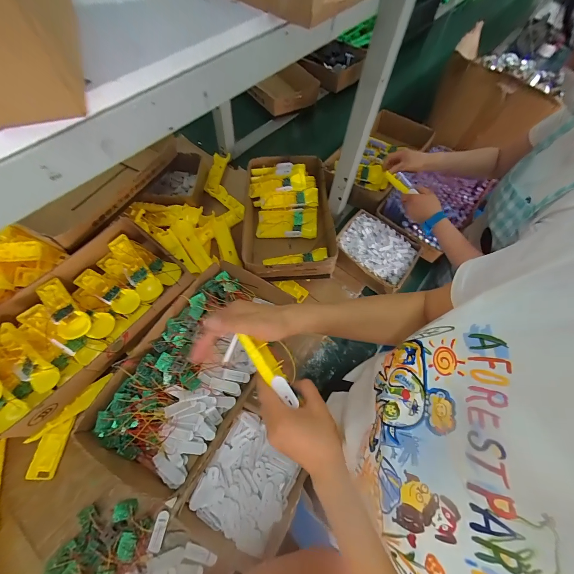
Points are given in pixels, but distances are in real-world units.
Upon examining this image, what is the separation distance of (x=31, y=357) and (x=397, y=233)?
0.83 meters

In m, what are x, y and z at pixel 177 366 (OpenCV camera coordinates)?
(-0.215, 0.157, 0.544)

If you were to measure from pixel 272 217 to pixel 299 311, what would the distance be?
44.7 cm

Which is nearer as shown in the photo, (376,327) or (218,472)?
(376,327)

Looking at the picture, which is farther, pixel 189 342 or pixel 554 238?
pixel 189 342

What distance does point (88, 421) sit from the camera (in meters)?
0.49

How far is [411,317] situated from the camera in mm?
377

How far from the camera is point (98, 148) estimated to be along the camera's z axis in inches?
9.22

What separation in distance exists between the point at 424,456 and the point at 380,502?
5.4 centimetres

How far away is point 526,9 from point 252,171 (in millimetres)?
1595

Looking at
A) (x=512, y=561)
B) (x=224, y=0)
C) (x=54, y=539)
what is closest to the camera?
(x=512, y=561)

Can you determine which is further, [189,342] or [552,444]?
[189,342]

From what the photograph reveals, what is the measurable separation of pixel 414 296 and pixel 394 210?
46.4 cm

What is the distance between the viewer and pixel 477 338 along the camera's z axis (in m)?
0.22

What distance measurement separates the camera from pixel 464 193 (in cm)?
81.4

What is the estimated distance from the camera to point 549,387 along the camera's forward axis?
0.556ft

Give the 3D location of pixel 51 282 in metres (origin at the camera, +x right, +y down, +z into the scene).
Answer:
(-0.474, -0.010, 0.556)

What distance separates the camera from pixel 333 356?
667mm

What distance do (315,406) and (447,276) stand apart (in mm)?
645

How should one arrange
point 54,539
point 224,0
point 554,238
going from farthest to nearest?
point 54,539 > point 224,0 > point 554,238

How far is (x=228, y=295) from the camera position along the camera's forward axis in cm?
63.4

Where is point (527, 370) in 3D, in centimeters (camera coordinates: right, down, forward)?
(16.2, 5.6, 18.6)

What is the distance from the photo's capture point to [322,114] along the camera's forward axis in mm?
997
